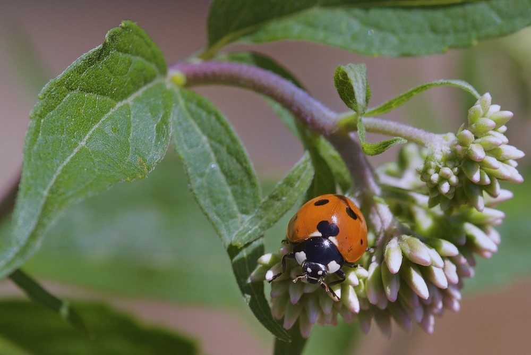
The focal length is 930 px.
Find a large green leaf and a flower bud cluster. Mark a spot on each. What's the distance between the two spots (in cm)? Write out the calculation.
Large green leaf: pixel (222, 186), depth: about 6.8 cm
Flower bud cluster: pixel (413, 234), depth: about 6.6 cm
Offset in the image plane: about 1.4 cm
Depth offset = 6.8 - 6.6 = 0.2 cm
Total distance = sqrt(offset in the image plane^2 + depth offset^2) = sqrt(1.4^2 + 0.2^2) = 1.4 cm
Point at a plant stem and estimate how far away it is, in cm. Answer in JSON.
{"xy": [301, 112], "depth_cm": 6.9}
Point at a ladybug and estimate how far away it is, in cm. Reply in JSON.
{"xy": [326, 239], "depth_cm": 6.8}
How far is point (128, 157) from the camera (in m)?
0.06
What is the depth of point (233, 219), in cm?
6.7
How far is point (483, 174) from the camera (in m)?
0.06
